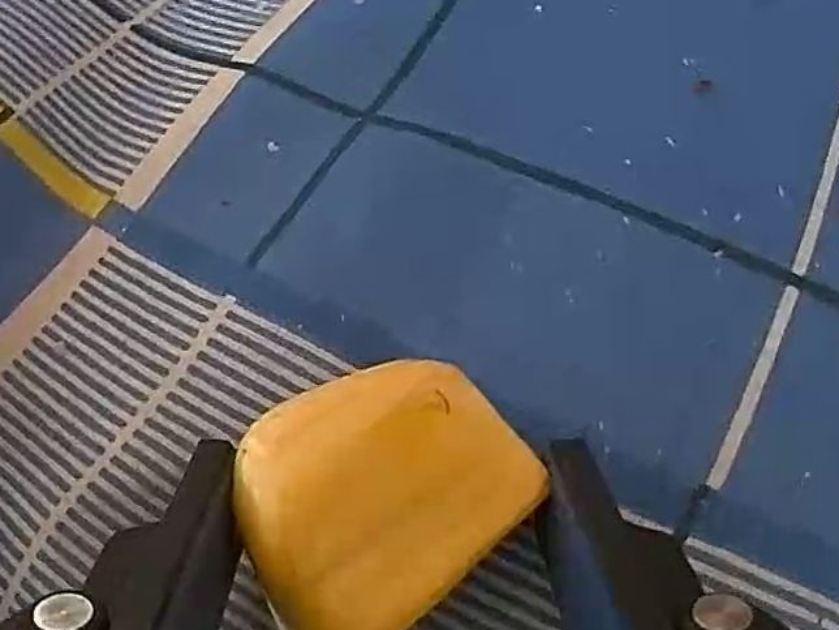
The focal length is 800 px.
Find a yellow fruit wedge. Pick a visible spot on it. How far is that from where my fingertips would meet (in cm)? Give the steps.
Where the fingertips would meet: at (397, 466), depth ≈ 12.9 cm
Yellow fruit wedge: at (381, 479), depth ≈ 10.6 cm
Forward = object depth - fingertip depth = 10.6 - 12.9 = -2.3 cm
Right of the fingertips ≈ -0.2 cm
Down from the fingertips ≈ -0.5 cm
Total distance = √(forward² + right² + down²) = √((-2.3)² + (-0.2)² + (-0.5)²) = 2.4 cm
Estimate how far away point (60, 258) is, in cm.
16.8
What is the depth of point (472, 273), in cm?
14.9
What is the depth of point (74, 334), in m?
0.157
